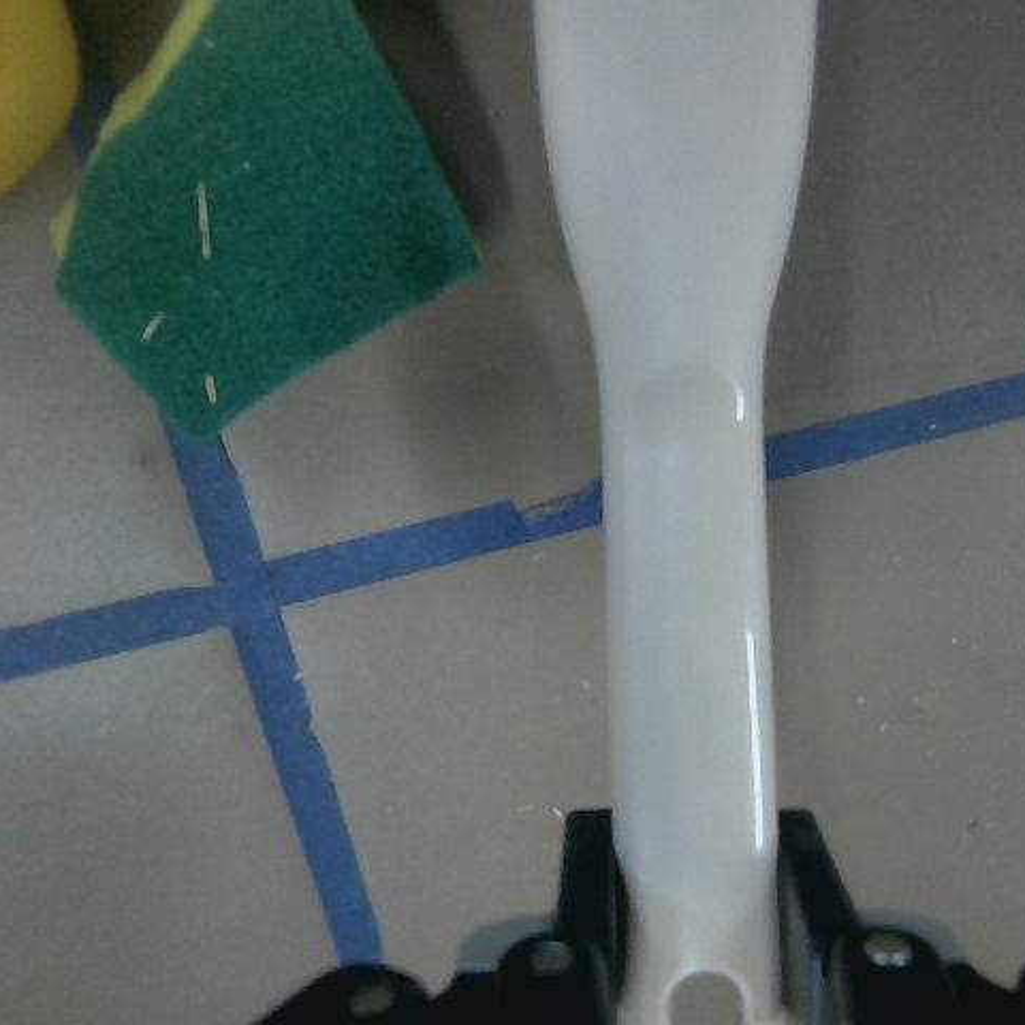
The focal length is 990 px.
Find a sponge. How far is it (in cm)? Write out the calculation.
Pixel: (248, 212)
Edge pixels: (69, 302), (400, 92)
Span in the image = √((400 - 69)² + (302 - 92)²) = 392 px
Real span ≈ 6.6 cm
Distance from the camera = focal length × real span / span in the image = 990 × 6.6 / 392 = 16.7 cm
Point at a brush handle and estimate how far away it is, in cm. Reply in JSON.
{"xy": [673, 428], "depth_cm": 13.5}
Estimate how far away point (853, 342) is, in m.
0.210
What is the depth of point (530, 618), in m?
0.209
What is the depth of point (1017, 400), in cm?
22.3
